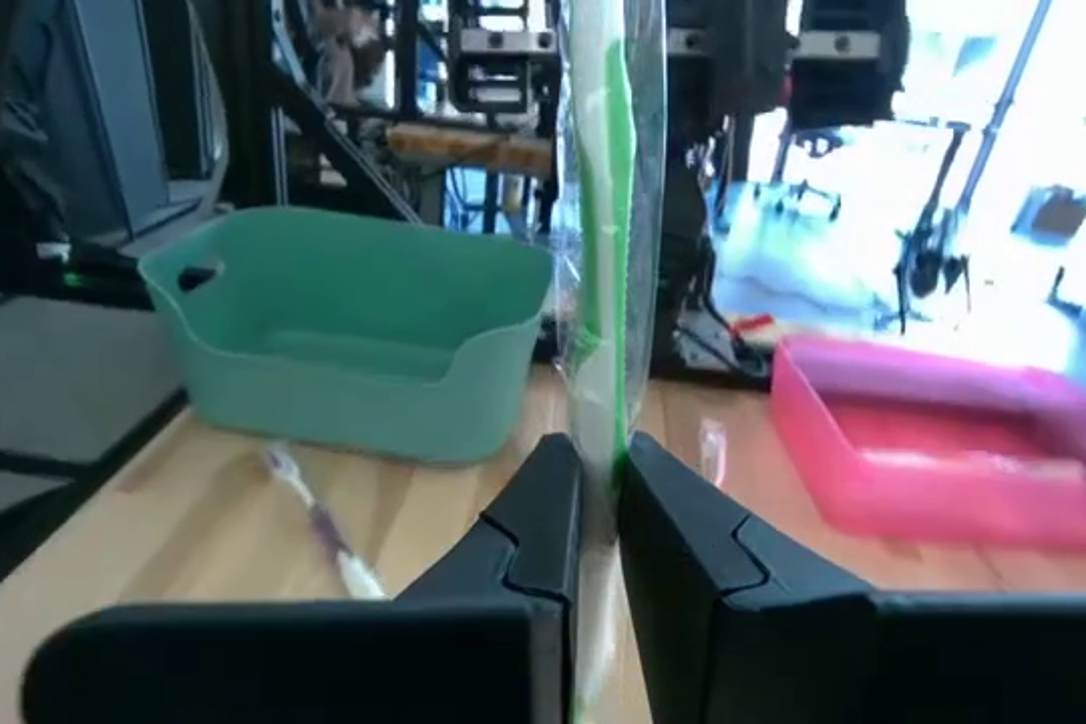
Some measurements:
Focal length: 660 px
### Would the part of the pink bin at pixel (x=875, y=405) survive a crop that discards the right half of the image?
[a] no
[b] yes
a

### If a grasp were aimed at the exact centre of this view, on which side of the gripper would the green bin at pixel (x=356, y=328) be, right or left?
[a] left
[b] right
a

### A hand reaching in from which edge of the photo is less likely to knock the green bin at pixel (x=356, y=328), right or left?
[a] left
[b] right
b

